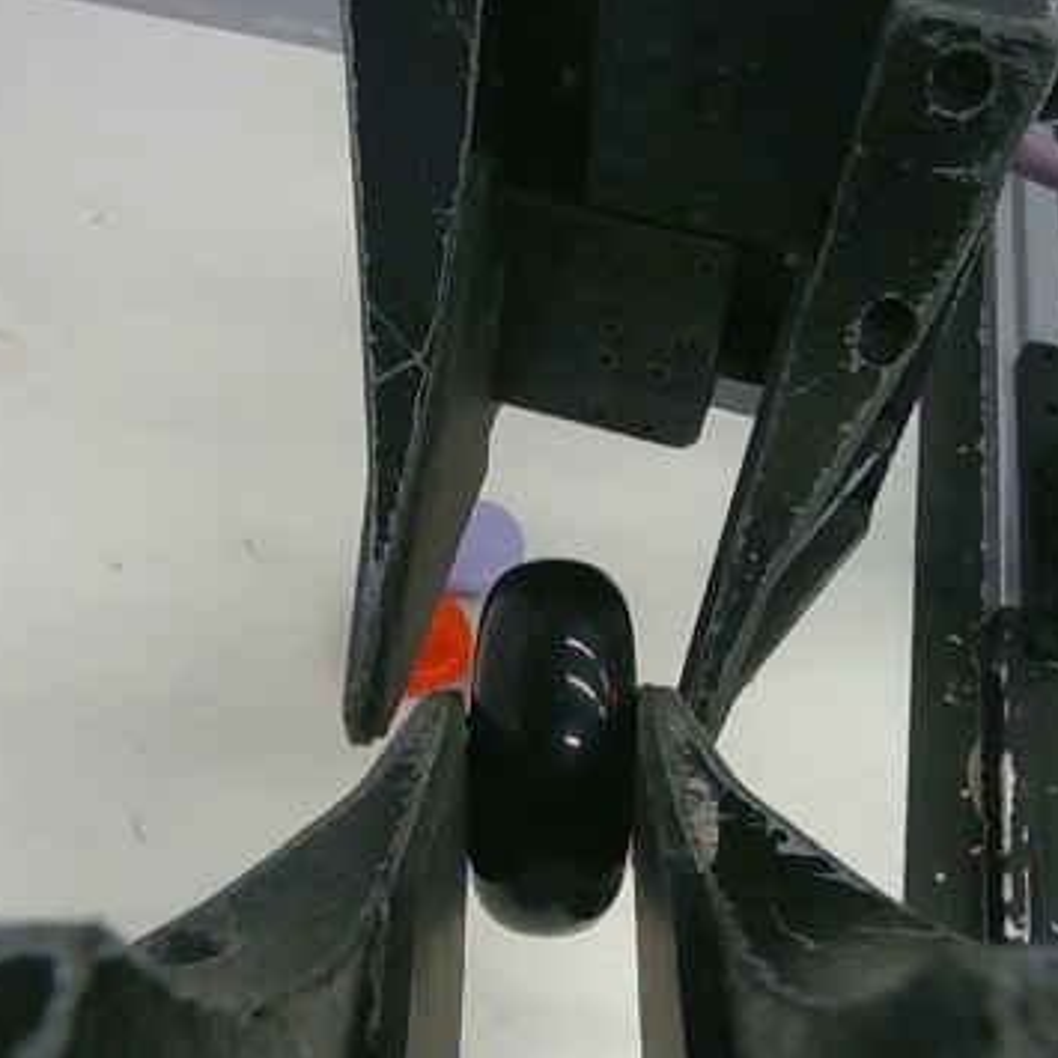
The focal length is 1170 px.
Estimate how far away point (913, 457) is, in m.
0.605
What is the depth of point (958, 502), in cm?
59.2
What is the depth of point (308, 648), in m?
0.507
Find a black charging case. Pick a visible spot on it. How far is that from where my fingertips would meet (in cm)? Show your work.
Where the fingertips would meet: at (550, 711), depth ≈ 14.9 cm
Black charging case: at (552, 746), depth ≈ 13.1 cm
Ahead = object depth − fingertip depth = 13.1 − 14.9 = -1.8 cm
Right of the fingertips ≈ 0.1 cm
Down from the fingertips ≈ 0.2 cm
Total distance = √(ahead² + right² + down²) = √((-1.8)² + 0.1² + 0.2²) = 1.8 cm
